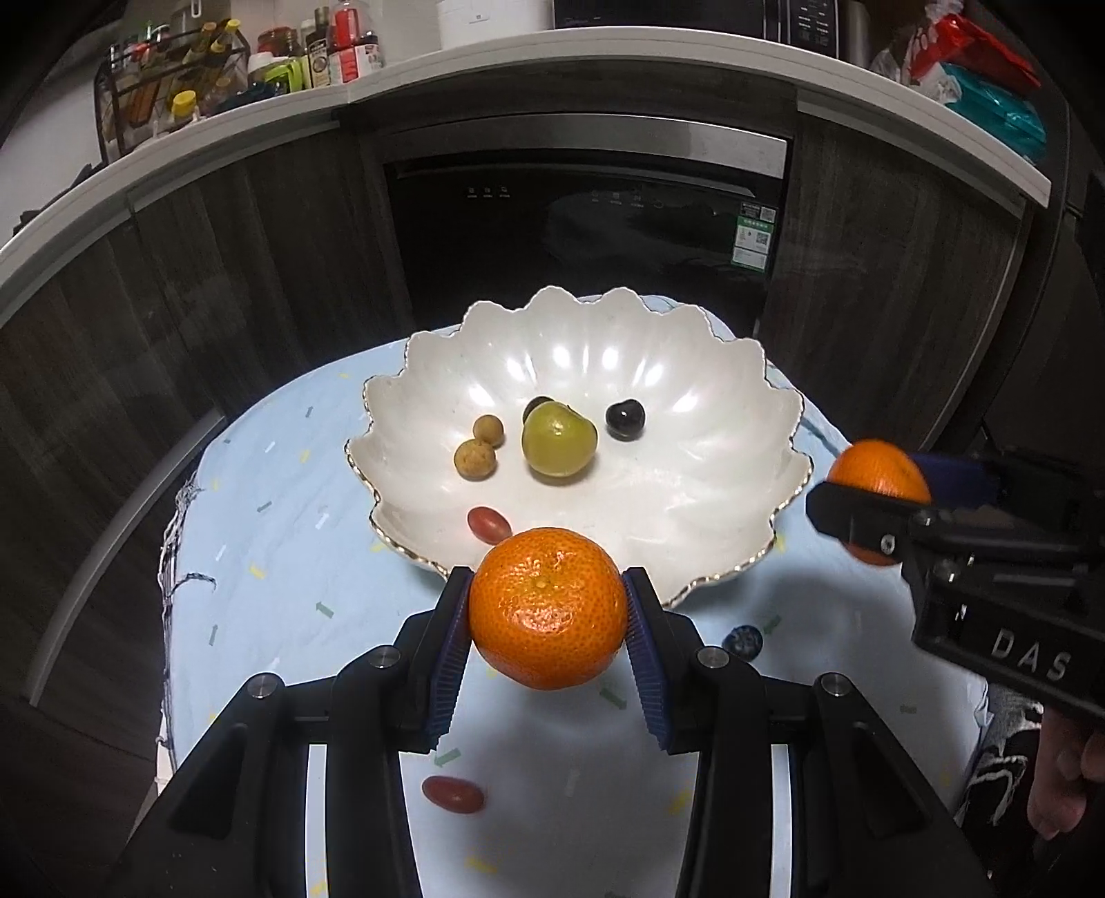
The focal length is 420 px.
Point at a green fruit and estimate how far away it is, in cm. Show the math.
Position in the image: (557, 441)
Edges: (524, 422), (589, 464)
Size in pixels = √((589 − 524)² + (464 − 422)²) = 77 px
Actual size ≈ 4.8 cm
Distance = focal length × actual size / size in pixels = 420 × 4.8 / 77 = 26.2 cm
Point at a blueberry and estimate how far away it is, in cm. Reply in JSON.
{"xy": [742, 642], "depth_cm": 19.5}
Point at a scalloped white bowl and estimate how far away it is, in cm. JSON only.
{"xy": [697, 551], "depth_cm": 22.7}
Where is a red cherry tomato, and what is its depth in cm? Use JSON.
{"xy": [489, 522], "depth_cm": 24.6}
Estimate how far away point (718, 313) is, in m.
0.50
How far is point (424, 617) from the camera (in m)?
0.10
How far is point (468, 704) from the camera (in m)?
0.19
